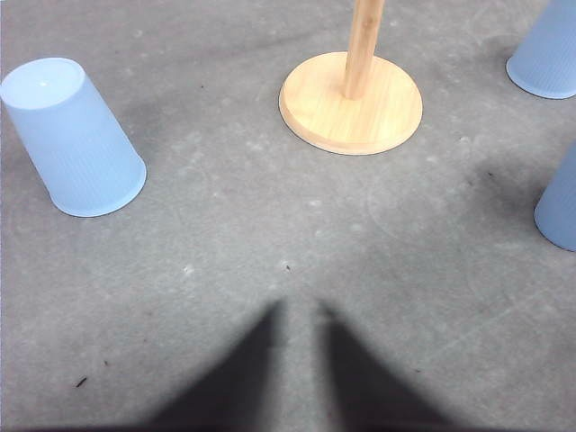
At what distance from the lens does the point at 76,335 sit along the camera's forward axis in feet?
0.983

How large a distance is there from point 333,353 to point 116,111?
1.382 feet

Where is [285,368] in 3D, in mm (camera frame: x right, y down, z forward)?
(-10, 108, 288)

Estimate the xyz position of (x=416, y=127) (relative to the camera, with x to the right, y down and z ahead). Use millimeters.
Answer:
(121, -91, 425)

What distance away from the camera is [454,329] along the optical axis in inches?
12.09

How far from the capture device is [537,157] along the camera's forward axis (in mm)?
410

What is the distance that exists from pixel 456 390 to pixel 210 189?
25.8 centimetres

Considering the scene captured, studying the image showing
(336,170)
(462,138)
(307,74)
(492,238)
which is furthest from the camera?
(307,74)

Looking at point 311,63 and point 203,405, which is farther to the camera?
point 311,63

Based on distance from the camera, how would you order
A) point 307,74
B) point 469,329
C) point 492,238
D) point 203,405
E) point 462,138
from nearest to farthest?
point 203,405 → point 469,329 → point 492,238 → point 462,138 → point 307,74

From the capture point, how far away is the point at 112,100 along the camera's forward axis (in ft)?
1.456

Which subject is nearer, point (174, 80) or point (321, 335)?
point (321, 335)

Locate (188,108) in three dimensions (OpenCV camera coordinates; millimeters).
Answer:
(-119, -115, 439)

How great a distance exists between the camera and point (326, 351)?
96mm

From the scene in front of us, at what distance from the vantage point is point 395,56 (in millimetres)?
498

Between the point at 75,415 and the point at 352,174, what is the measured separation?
0.289 metres

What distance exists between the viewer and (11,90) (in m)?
0.284

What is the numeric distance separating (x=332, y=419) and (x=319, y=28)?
0.522 meters

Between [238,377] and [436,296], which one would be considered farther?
[436,296]

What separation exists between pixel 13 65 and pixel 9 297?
0.307 metres

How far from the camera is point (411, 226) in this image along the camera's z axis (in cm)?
35.9

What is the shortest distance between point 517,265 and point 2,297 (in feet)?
1.341

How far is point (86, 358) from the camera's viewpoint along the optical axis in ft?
0.952
